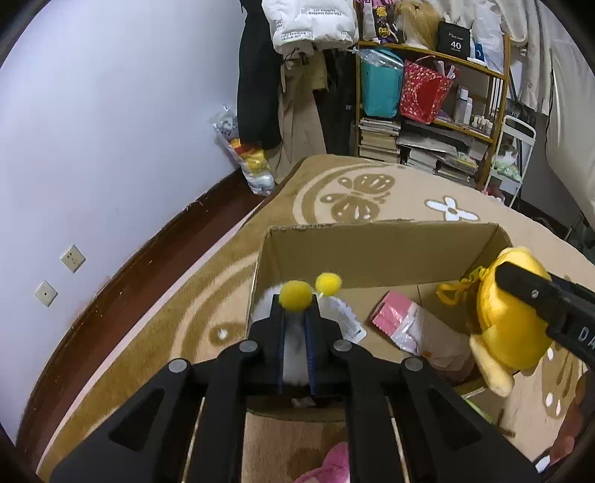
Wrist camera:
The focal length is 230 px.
- true distance the cluttered bookshelf at column 427, row 112 to the open cardboard box at column 372, row 245 (m): 0.933
- Euclidean the pink packet at column 394, row 315–pixel column 300, row 94 (m): 1.060
- the open cardboard box at column 372, row 245 depth (from camera) (m): 0.214
- shallower of the cluttered bookshelf at column 427, row 112 and pixel column 368, row 217: pixel column 368, row 217
- the pink packet at column 394, row 315 range from camera (m): 0.214
- camera depth of pixel column 300, row 94 (m): 0.927
